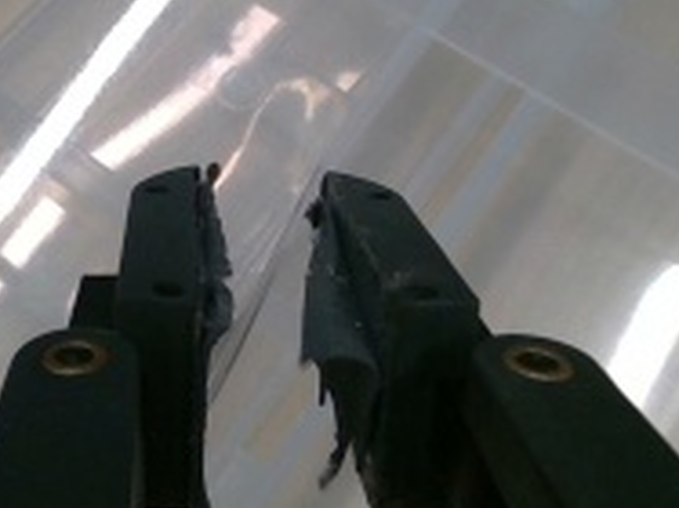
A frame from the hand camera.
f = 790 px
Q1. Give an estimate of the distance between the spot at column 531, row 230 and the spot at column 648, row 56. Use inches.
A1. Best guess: 3.8 inches.

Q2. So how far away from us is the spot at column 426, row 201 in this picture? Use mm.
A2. Close to 305 millimetres.

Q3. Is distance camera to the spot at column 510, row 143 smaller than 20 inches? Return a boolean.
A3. true

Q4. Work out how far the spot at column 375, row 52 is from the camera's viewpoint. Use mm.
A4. The camera is 325 millimetres from the spot at column 375, row 52.

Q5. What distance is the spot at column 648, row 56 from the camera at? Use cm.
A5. 34.3 centimetres or so.

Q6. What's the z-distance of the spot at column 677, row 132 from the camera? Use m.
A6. Roughly 0.332 metres.

